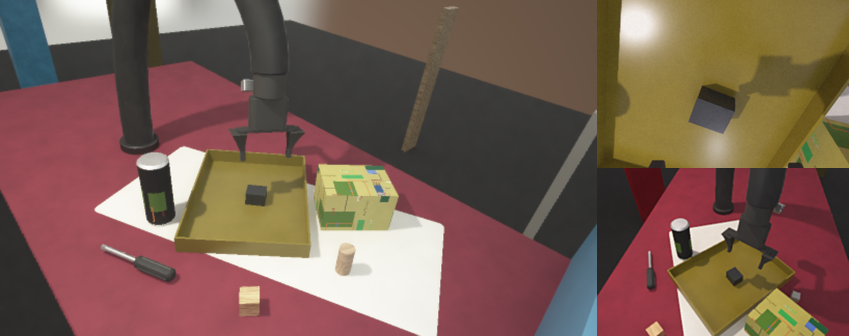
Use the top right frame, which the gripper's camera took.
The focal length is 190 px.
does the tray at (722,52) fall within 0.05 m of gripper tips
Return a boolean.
false
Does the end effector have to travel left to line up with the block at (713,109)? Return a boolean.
true
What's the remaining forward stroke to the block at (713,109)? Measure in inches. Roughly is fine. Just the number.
3
